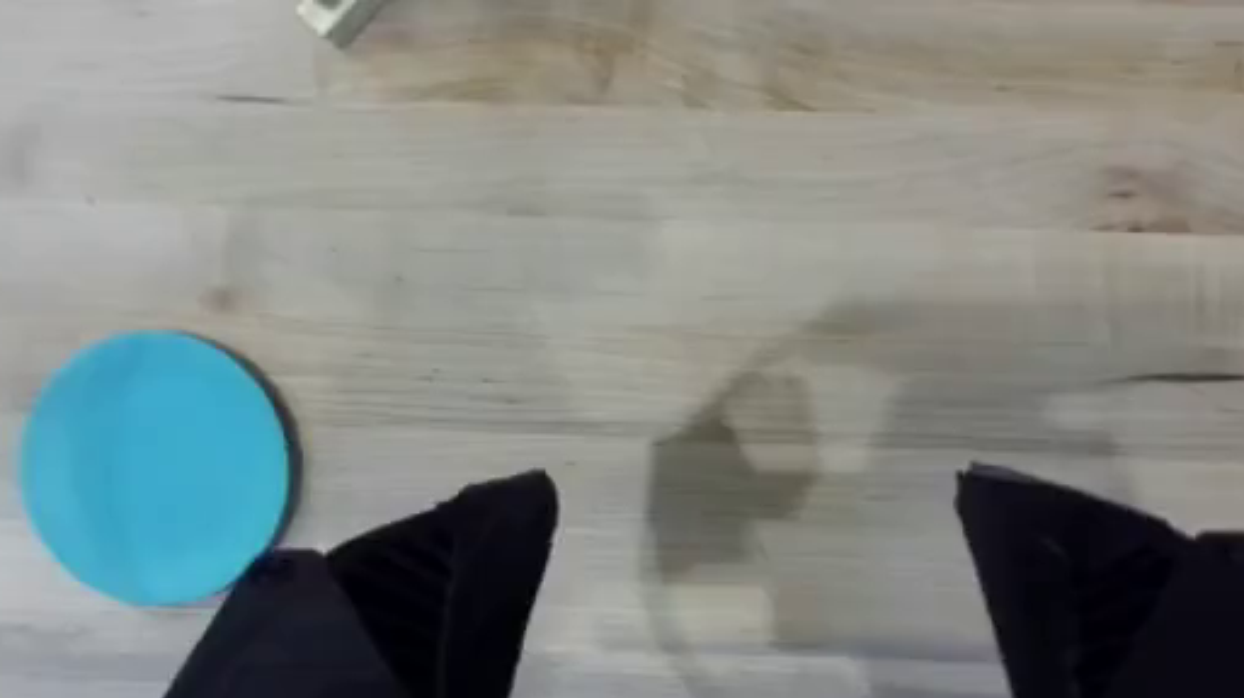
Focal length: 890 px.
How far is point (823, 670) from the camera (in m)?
0.370
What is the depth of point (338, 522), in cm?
37.6
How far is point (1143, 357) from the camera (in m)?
0.360
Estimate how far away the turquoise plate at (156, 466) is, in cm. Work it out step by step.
Actual size ≈ 12.0 cm
Edges: (60, 564), (255, 368)
Apparent size = √((255 - 60)² + (564 - 368)²) = 276 px
Depth = focal length × actual size / apparent size = 890 × 12.0 / 276 = 38.7 cm
